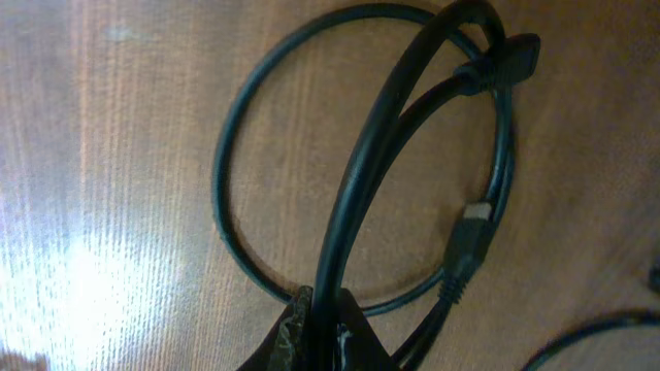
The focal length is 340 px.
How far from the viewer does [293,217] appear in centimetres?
17.6

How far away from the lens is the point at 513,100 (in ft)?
0.53

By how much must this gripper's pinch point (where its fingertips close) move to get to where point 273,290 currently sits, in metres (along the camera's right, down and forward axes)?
(-0.031, 0.025, 0.094)

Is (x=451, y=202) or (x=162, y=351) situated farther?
(x=162, y=351)

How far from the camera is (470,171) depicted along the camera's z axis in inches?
6.83

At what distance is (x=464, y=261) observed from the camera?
0.17 metres

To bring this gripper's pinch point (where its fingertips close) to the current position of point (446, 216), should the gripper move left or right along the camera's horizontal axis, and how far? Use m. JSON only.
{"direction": "right", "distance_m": 0.063}

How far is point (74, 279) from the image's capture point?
181mm

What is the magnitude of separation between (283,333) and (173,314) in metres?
0.16

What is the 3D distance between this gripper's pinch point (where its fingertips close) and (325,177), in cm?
8.4

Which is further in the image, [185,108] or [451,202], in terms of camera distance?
[451,202]

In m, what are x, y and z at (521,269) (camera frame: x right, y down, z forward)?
(0.112, 0.049, 0.195)

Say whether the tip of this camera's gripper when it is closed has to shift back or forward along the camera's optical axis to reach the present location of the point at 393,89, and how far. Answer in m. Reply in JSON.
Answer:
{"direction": "back", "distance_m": 0.018}

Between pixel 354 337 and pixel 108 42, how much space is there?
159 millimetres

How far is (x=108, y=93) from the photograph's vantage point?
0.15 metres

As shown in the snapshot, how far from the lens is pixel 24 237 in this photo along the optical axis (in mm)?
172

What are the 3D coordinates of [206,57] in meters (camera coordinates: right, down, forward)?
(-0.056, -0.058, 0.149)

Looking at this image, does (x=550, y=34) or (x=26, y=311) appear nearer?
(x=550, y=34)

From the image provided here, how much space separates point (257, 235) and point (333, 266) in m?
0.11

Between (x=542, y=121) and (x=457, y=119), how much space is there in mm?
45

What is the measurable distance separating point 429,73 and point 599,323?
0.20 metres

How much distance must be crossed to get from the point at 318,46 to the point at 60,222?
0.517 feet

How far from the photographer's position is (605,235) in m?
0.19

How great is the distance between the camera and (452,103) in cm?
16.2

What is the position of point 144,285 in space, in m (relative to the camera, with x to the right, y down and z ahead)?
(-0.104, 0.056, 0.185)
